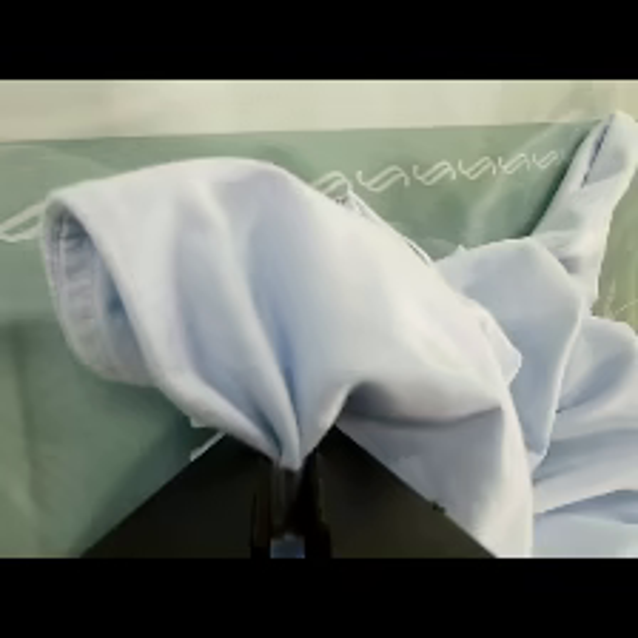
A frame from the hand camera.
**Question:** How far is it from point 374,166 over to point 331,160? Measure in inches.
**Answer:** 1.0 inches

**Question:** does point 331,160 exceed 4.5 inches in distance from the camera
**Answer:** Yes

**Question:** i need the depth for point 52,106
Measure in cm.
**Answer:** 17.0 centimeters

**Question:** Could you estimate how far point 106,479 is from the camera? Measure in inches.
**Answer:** 8.1 inches

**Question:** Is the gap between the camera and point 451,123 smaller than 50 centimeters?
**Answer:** Yes

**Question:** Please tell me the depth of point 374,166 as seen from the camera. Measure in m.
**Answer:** 0.265 meters

